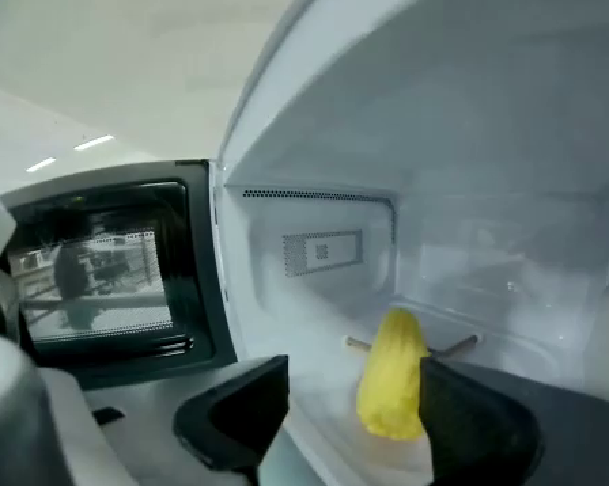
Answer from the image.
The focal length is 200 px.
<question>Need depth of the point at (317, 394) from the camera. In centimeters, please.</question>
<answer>15.9 centimeters</answer>
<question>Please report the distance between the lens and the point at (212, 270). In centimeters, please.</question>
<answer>19.8 centimeters</answer>
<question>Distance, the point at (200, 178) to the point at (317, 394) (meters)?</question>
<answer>0.219 meters</answer>
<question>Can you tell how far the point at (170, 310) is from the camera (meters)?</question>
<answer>0.199 meters</answer>
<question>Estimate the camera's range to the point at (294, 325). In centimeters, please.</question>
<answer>22.7 centimeters</answer>
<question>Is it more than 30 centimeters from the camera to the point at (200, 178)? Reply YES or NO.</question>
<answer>NO</answer>
